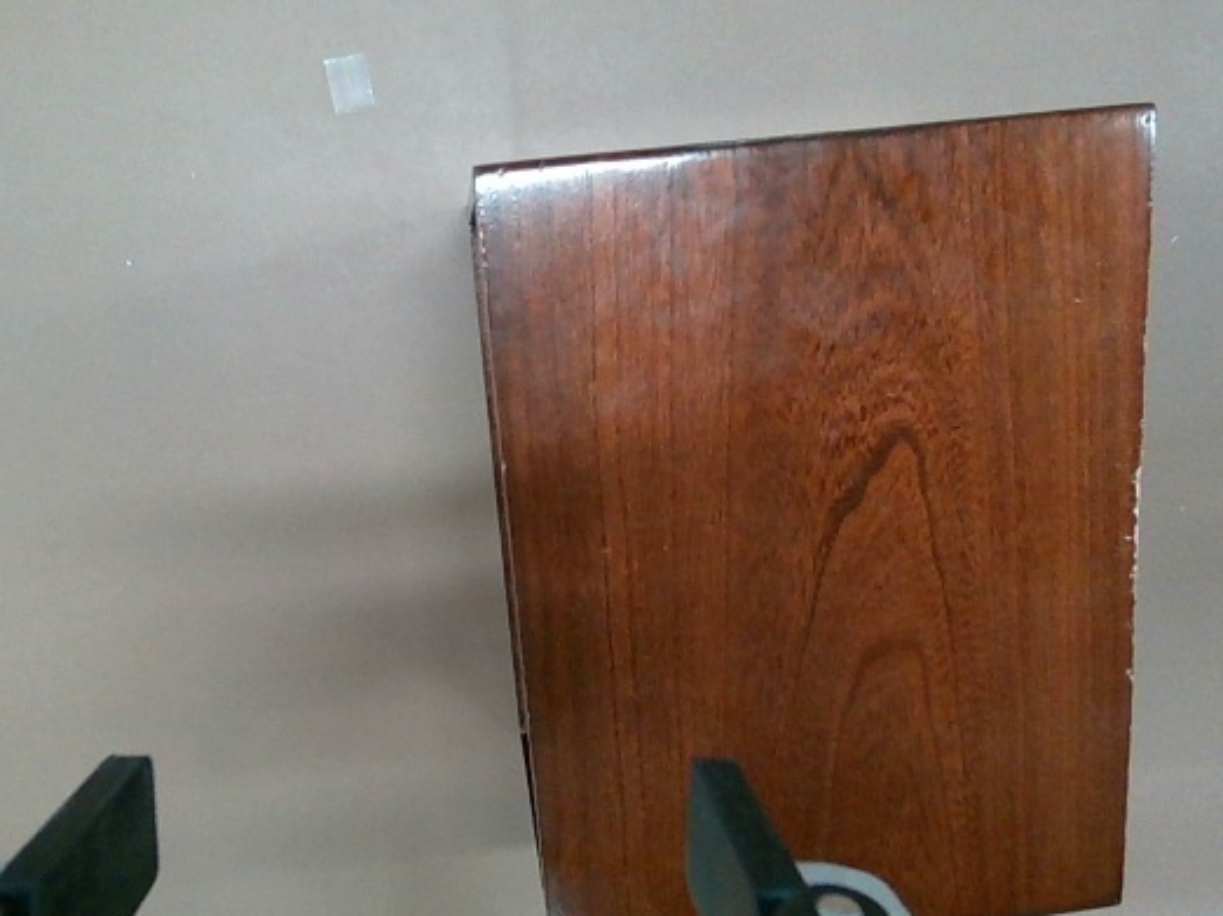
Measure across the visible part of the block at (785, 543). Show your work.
Physical size: about 25.6 cm
Endpoints: (507, 570), (1135, 511)
Apparent size = sqrt((1135 - 507)^2 + (570 - 511)^2) = 631 px
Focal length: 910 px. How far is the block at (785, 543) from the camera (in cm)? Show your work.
Distance = focal length * physical size / apparent size = 910 * 25.6 / 631 = 36.9 cm
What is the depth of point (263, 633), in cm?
57.9
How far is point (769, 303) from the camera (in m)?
0.34
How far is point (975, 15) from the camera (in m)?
0.53
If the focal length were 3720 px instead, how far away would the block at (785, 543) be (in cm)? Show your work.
Distance = focal length * physical size / apparent size = 3720 * 25.6 / 631 = 150.9 cm
